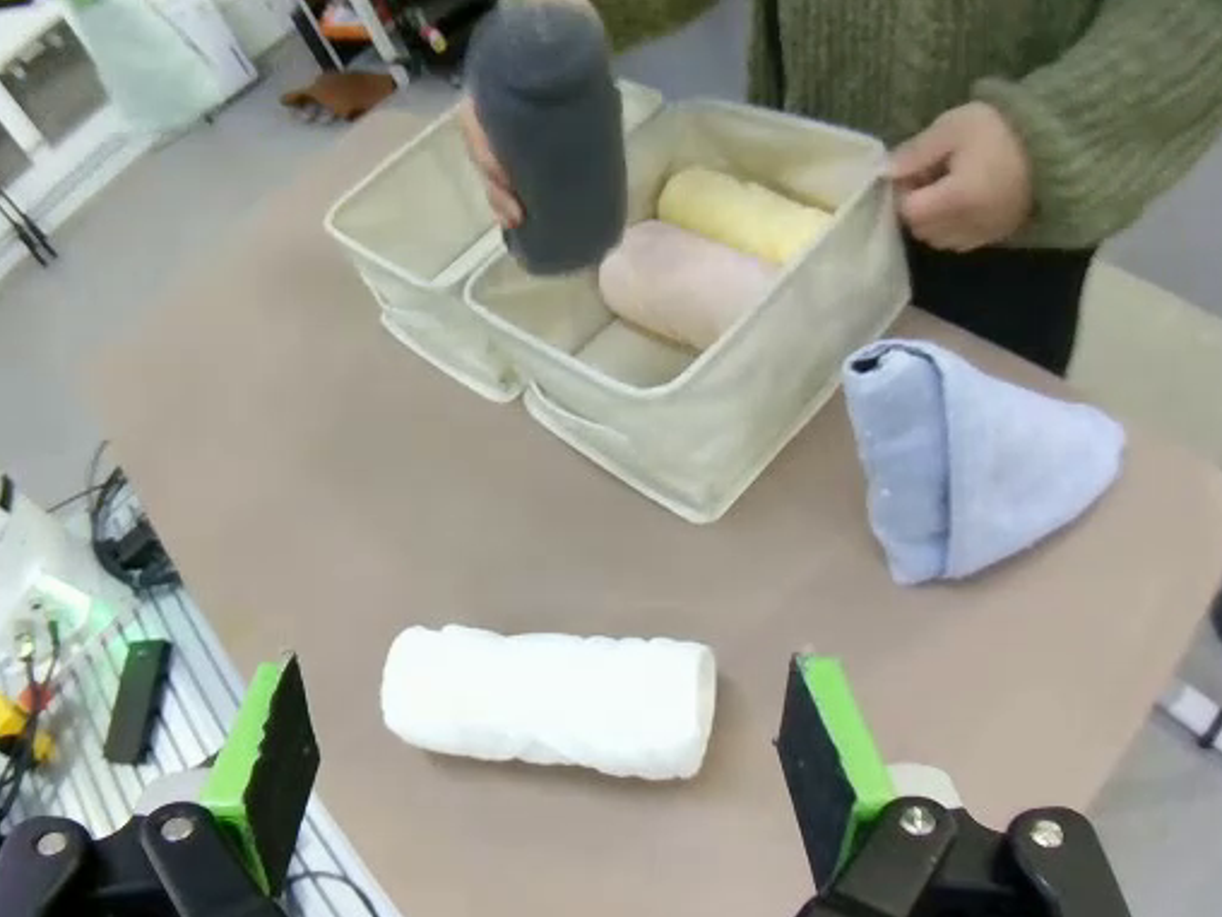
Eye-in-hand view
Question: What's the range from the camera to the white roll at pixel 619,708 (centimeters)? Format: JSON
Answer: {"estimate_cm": 47.5}

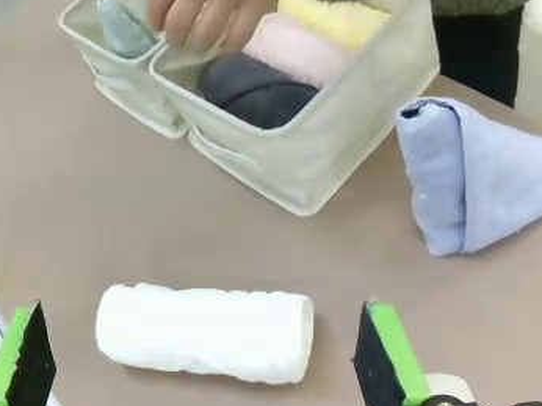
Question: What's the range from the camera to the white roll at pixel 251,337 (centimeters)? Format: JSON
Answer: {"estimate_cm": 47.5}

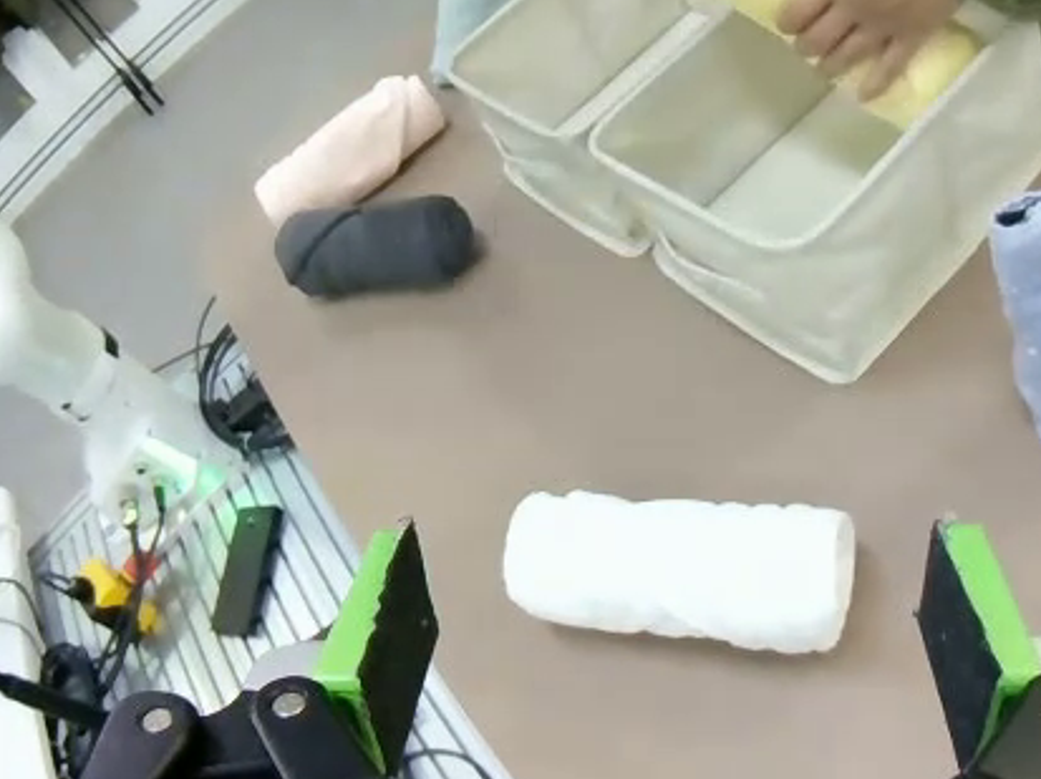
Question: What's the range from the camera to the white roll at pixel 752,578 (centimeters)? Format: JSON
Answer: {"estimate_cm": 47.4}

